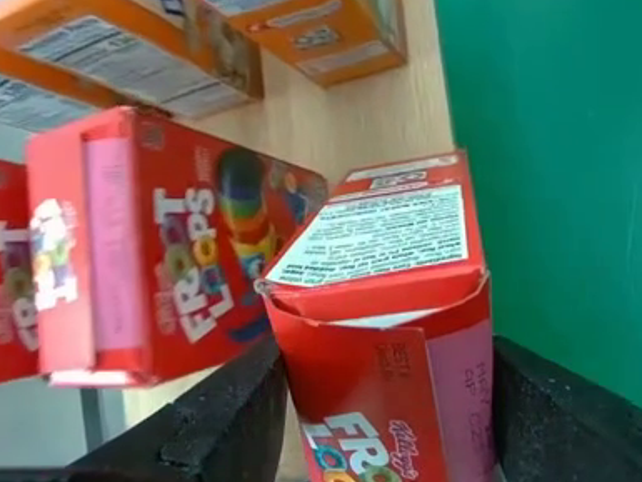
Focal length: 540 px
Looking through the camera, pixel (402, 367) is about three inches away.
The estimated depth of pixel (414, 424) from the camera is three inches.
The distance between the lens and pixel (255, 202) is eight inches.
Seen from the camera, pixel (394, 200) lies at a depth of five inches.
